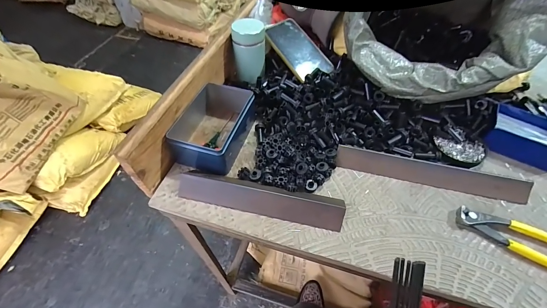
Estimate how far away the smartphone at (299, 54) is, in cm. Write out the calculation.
Edge pixels: (283, 20), (328, 73)
Actual size across the line of sight ≈ 14.2 cm
Size in the image = sqrt((328 - 283)^2 + (73 - 20)^2) = 70 px
Focal length ≈ 260 px
Depth = focal length * actual size / size in the image = 260 * 14.2 / 70 = 52.7 cm
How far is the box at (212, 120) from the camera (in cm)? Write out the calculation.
Edge pixels: (231, 86), (191, 166)
Actual size across the line of sight ≈ 15.3 cm
Size in the image = sqrt((231 - 191)^2 + (166 - 86)^2) = 89 px
Depth = focal length * actual size / size in the image = 260 * 15.3 / 89 = 44.7 cm
